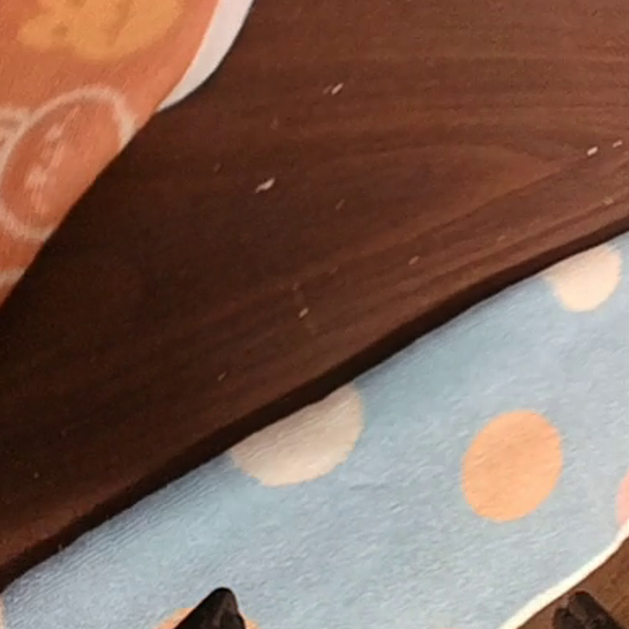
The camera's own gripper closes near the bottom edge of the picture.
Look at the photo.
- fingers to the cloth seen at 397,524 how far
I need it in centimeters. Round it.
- Approximately 10 centimetres.
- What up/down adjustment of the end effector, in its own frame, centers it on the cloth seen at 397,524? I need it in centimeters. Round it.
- Down: 5 centimetres.
